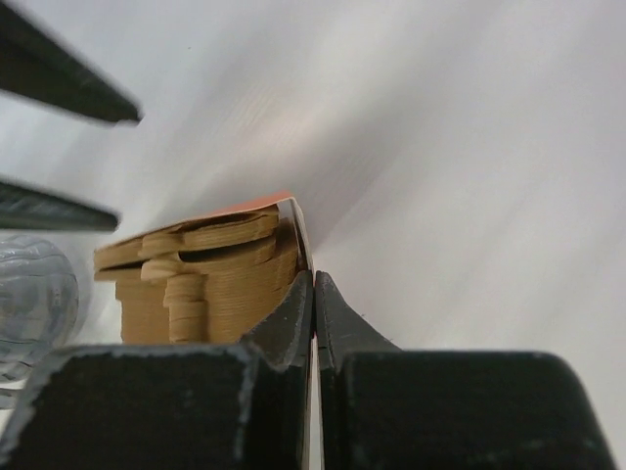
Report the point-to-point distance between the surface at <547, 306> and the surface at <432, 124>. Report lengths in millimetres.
144 millimetres.
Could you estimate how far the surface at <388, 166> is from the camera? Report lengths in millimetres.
278 millimetres.
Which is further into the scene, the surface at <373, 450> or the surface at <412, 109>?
The surface at <412, 109>.
